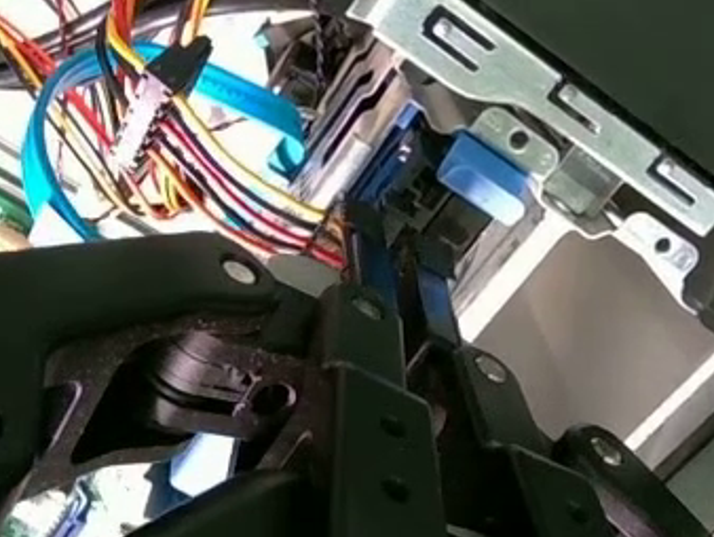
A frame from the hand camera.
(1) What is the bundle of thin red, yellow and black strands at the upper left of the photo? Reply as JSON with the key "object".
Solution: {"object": "wires"}
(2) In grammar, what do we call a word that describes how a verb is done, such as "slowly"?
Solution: A word that describes how a verb is done is called an adverb.
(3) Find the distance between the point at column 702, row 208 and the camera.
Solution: The point at column 702, row 208 is at a depth of 15.1 centimeters.
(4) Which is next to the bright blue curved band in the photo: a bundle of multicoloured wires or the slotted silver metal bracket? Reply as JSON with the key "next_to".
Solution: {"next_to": "bundle of multicoloured wires"}
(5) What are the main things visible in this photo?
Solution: A black robotic gripper, multicoloured wires, a bright blue curved band, blue and black plastic parts, and a slotted silver metal bracket are in view.
